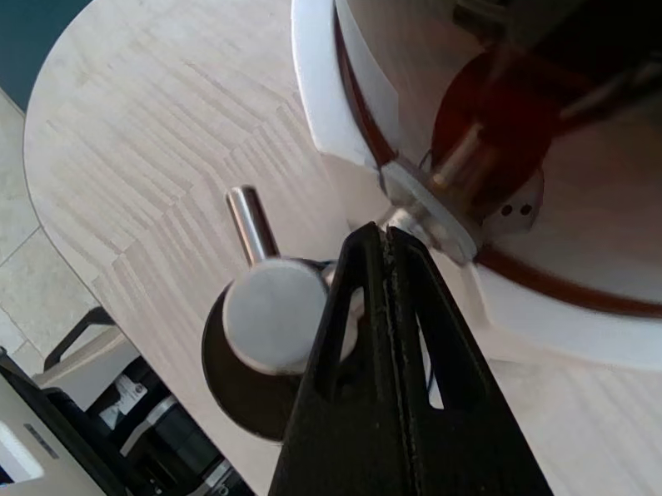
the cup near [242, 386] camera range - 8.2 inches
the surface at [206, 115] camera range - 16.4 inches
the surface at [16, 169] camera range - 53.9 inches
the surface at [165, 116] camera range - 16.6 inches
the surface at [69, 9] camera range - 33.9 inches
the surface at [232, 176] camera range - 15.8 inches
